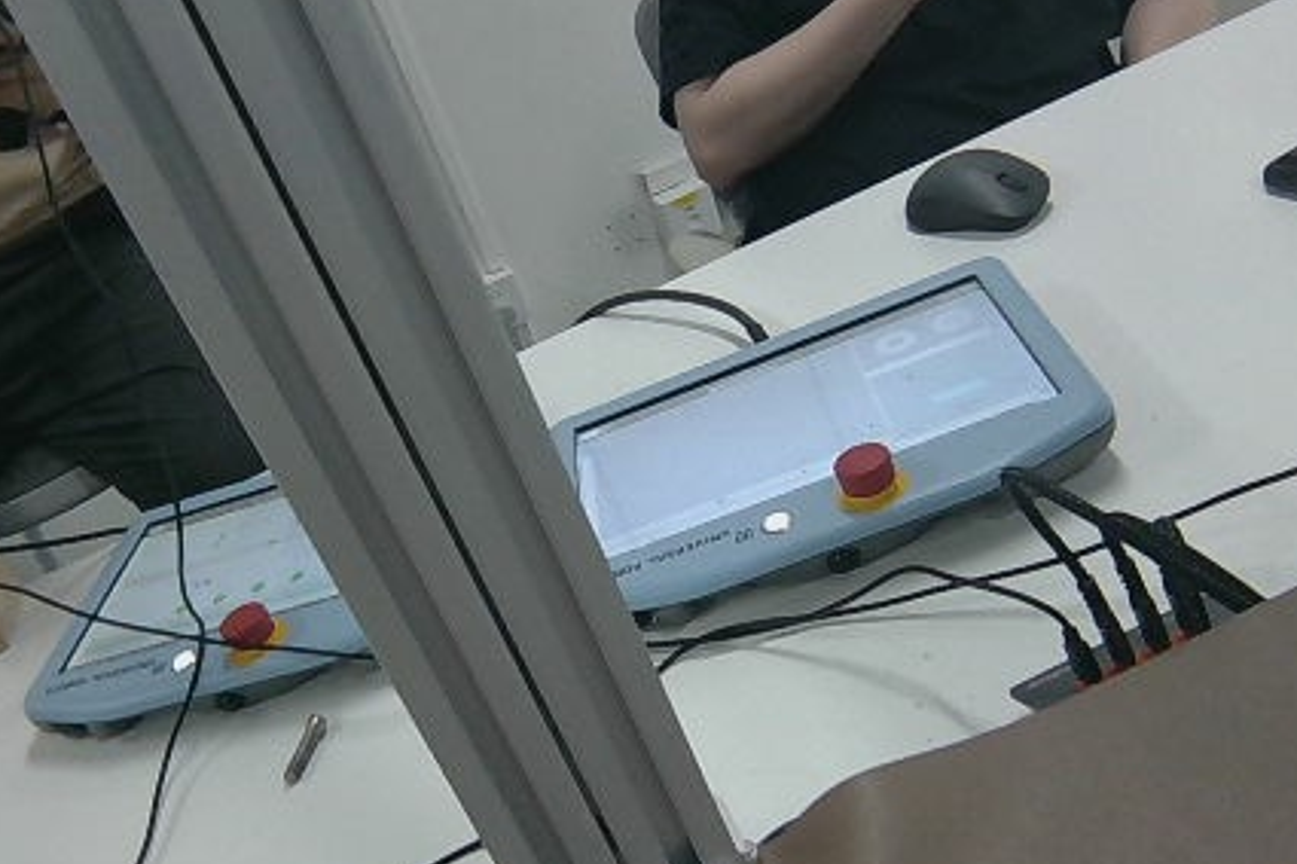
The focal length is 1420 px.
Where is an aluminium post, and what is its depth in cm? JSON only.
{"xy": [431, 401], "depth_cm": 32.4}
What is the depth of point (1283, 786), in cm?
39.3
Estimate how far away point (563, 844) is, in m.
0.387
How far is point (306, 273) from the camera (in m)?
0.303
